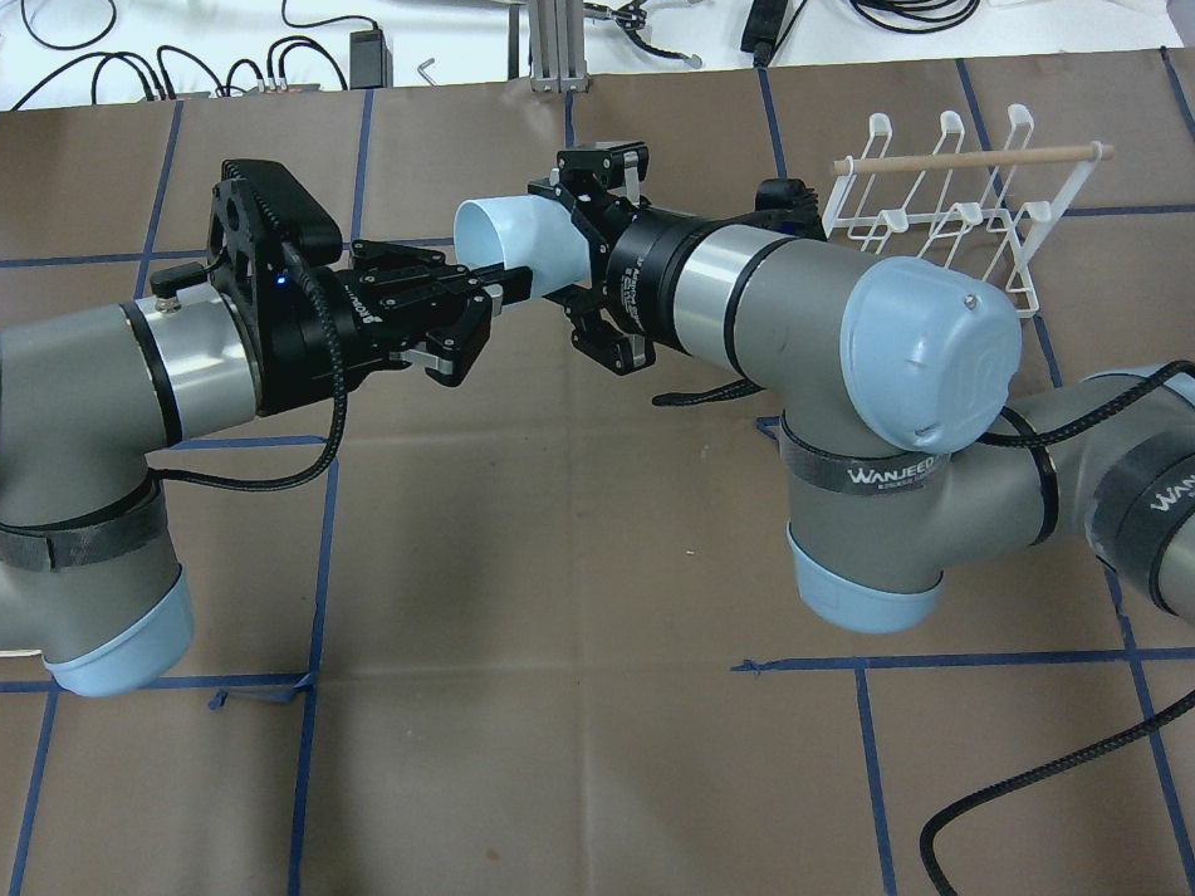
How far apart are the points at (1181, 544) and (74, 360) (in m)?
0.49
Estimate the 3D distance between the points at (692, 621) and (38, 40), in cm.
125.8
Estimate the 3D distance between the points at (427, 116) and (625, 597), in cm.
64.1
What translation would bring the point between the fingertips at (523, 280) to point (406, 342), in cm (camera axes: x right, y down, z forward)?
-6.1, 4.8, -7.9
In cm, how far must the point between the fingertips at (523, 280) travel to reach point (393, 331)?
11.1
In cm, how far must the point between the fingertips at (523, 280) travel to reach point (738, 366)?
17.9
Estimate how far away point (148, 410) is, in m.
0.42
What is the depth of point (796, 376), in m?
0.40
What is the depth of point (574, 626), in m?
0.80
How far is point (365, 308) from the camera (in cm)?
49.5
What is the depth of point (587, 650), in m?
0.79
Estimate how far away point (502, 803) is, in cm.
74.4
